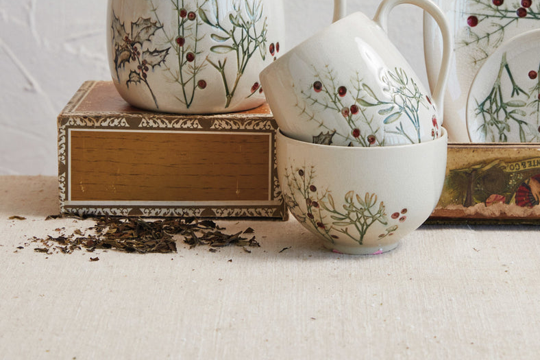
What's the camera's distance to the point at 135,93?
around 98 centimetres
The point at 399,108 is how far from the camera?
around 89 centimetres
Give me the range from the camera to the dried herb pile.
around 94 centimetres
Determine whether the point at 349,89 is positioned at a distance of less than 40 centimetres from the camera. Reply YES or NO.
NO
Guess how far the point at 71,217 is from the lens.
around 98 centimetres
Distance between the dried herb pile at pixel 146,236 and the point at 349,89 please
around 19 centimetres
